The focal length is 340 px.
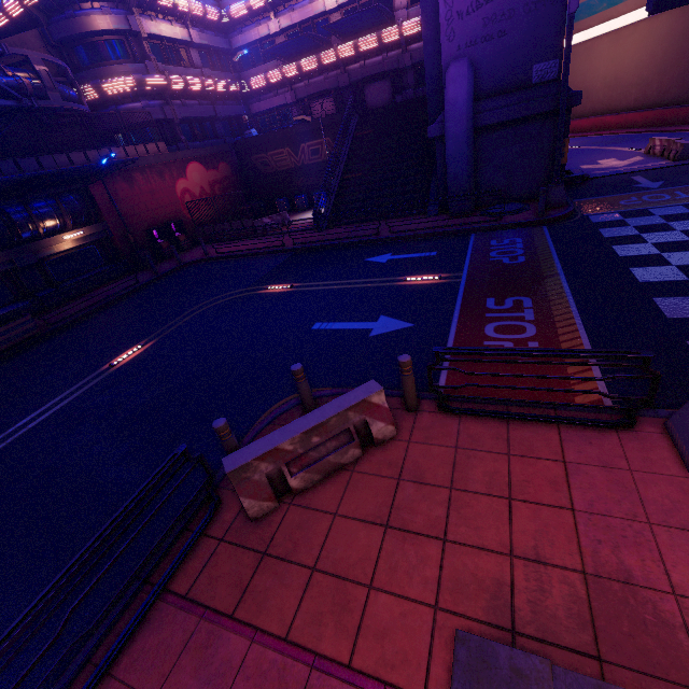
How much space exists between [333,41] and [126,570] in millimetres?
34413

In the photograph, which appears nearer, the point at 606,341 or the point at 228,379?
the point at 606,341

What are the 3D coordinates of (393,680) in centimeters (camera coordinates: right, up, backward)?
(44, -301, -308)

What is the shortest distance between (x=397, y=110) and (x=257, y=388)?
929 inches

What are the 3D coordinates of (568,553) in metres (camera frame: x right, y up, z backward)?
(2.37, -2.21, -3.64)

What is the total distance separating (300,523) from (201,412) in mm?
3981

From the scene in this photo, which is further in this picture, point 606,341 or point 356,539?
point 606,341

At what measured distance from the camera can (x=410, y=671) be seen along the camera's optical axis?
123 inches

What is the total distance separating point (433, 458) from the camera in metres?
5.02

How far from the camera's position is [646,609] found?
123 inches

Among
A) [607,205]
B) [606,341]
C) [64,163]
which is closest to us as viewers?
[606,341]

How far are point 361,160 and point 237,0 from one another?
61.7ft

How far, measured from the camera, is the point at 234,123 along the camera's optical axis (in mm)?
30078

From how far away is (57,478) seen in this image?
6.65 metres

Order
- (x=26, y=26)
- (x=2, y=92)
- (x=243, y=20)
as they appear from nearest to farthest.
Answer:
(x=2, y=92), (x=26, y=26), (x=243, y=20)

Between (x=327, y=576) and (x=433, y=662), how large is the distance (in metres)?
1.31

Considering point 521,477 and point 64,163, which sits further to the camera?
point 64,163

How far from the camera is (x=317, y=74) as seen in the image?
28.7 metres

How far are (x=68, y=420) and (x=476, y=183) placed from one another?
18424mm

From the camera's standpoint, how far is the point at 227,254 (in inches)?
789

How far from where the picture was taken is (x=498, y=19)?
13883 millimetres

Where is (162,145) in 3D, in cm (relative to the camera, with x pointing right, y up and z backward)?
(-1241, 1350, -2342)

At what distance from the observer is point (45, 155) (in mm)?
17422
